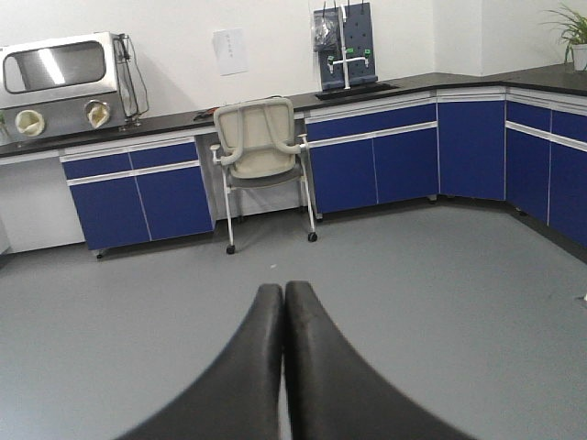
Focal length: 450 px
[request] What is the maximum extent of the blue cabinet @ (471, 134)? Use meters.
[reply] 0.563
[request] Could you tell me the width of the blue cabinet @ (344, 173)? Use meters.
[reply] 0.371
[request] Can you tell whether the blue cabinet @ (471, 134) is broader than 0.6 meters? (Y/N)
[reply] N
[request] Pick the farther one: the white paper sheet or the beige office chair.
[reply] white paper sheet
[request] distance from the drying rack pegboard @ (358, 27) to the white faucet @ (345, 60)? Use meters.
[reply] 0.257
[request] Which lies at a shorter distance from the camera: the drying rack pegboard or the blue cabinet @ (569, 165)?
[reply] blue cabinet
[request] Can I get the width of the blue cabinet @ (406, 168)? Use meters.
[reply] 0.382
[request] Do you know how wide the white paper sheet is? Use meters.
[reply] 0.202
